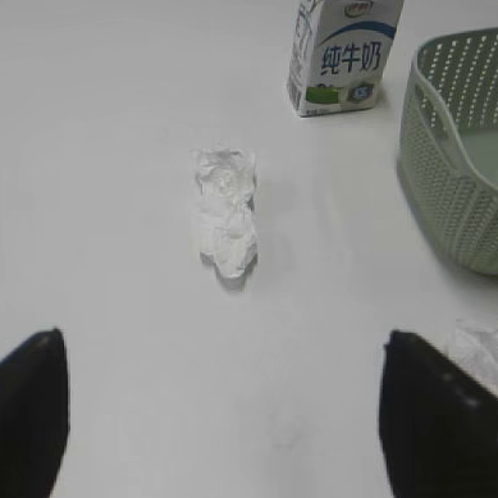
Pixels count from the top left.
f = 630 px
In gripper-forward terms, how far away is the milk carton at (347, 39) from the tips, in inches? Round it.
14in
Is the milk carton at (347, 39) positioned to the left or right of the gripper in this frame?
right
